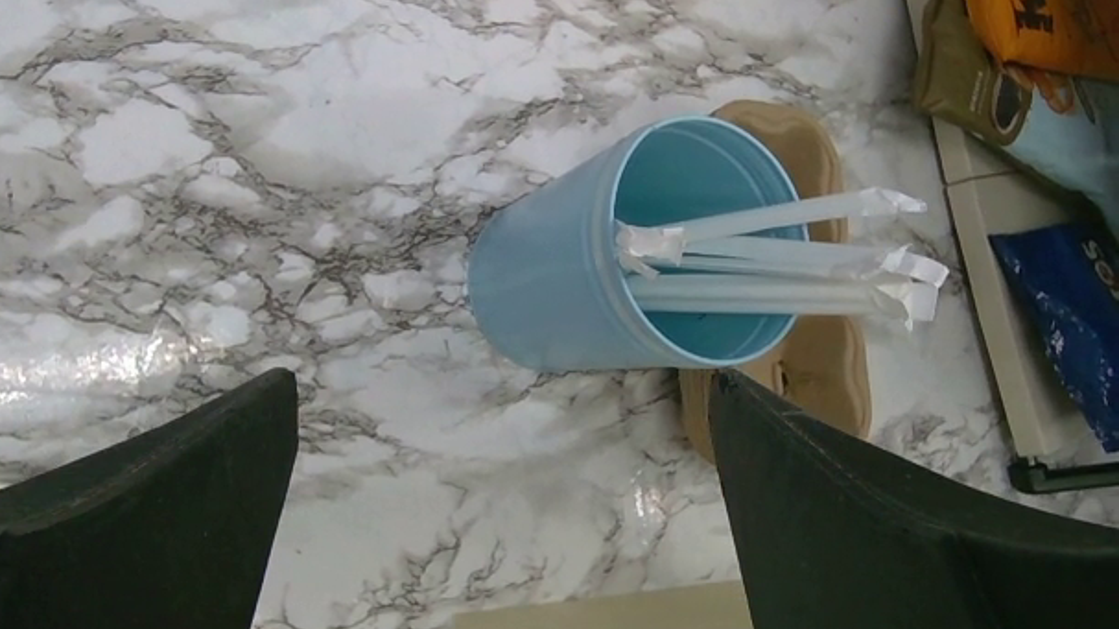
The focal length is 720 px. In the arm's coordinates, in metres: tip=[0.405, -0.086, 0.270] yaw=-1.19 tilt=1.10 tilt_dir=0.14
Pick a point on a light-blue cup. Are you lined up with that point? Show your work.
Light-blue cup: pixel (555, 307)
Going straight down, the gripper lands at: (314, 409)
Gap right in the picture ≈ 0.090 m
Gap up in the picture ≈ 0.045 m
Picture right, in the arm's axes = (cos(yaw), sin(yaw)) = (cos(-1.19), sin(-1.19)) = (0.372, -0.928)
Picture up, in the arm's axes = (-sin(yaw), cos(yaw)) = (0.928, 0.372)
Move = gap right × picture right + gap up × picture up = 0.090 × (0.372, -0.928) + 0.045 × (0.928, 0.372) = (0.075, -0.067) m
Target = tip + move = (0.405, -0.086) + (0.075, -0.067) = (0.480, -0.153) m
Distance to move = √(0.075² + (-0.067)²) = 0.101 m
Lined up (within 0.02 m)? 0.101 ≥ 0.02, so no
